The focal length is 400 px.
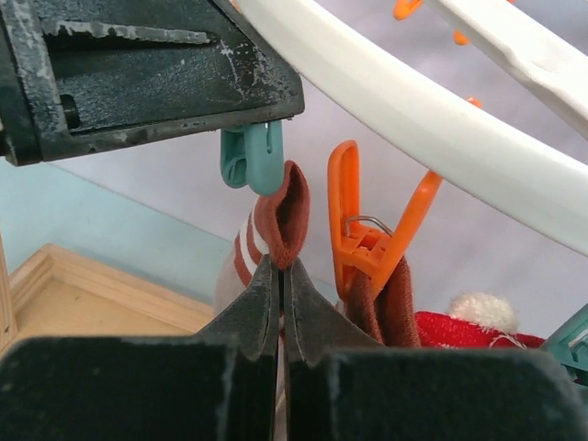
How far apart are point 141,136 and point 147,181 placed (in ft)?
1.89

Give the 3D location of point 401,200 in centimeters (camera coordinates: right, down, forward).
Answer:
(14.6, -2.7, 54.3)

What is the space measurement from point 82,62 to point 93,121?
0.044 feet

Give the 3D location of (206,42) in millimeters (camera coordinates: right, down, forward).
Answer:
(-25, -50, 111)

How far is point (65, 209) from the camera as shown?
0.60m

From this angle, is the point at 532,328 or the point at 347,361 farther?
the point at 532,328

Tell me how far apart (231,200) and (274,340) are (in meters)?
0.55

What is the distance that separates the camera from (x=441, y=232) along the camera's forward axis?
1.826ft

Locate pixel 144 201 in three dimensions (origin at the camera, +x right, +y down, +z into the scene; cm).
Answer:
(-25.3, -3.2, 66.2)

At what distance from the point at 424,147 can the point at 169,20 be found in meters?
0.07

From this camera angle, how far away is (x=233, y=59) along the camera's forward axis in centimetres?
11.8

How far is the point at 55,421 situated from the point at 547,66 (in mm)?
161

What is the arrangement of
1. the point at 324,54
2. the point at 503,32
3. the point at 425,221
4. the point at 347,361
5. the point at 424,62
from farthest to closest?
the point at 425,221 > the point at 424,62 > the point at 503,32 > the point at 324,54 > the point at 347,361

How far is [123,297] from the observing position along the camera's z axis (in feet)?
1.62

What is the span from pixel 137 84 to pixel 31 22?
0.085 ft

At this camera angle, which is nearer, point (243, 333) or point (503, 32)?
point (243, 333)

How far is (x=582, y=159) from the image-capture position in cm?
45.8

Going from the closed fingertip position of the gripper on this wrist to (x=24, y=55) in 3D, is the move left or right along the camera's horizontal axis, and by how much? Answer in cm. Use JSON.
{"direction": "left", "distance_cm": 4.7}

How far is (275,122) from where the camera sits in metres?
0.13

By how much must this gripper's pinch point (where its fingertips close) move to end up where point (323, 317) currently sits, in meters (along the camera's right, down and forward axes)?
(0.012, 0.005, -0.061)

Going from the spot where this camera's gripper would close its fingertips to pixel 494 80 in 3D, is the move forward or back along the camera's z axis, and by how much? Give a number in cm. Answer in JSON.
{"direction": "forward", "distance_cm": 28.8}

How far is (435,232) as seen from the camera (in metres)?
0.56

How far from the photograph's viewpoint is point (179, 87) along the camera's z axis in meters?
0.11

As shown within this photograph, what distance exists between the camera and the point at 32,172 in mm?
639

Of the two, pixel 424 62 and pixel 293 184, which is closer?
pixel 293 184

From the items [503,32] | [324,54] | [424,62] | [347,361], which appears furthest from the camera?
[424,62]

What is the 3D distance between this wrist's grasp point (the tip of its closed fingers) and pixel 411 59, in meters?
0.38
